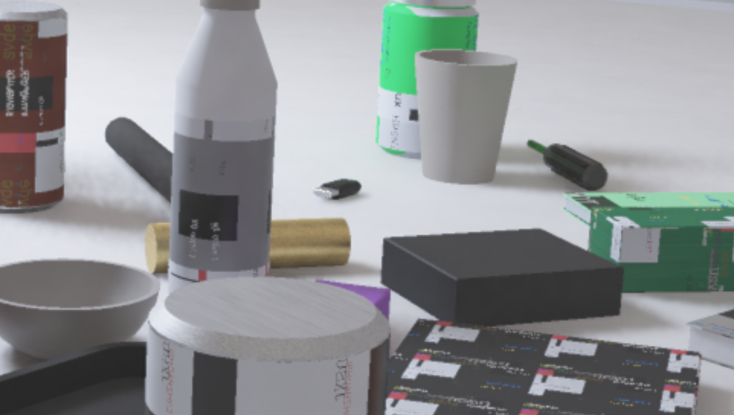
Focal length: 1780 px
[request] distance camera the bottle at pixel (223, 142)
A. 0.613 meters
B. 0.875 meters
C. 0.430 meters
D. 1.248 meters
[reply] B
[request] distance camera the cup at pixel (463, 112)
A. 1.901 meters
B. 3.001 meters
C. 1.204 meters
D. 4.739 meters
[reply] C
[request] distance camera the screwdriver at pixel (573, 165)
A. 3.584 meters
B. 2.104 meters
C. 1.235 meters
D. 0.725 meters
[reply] C
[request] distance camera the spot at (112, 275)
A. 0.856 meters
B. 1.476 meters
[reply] A
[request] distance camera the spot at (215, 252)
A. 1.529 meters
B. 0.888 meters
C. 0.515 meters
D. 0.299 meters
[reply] B
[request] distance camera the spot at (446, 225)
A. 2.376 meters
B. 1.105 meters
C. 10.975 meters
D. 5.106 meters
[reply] B
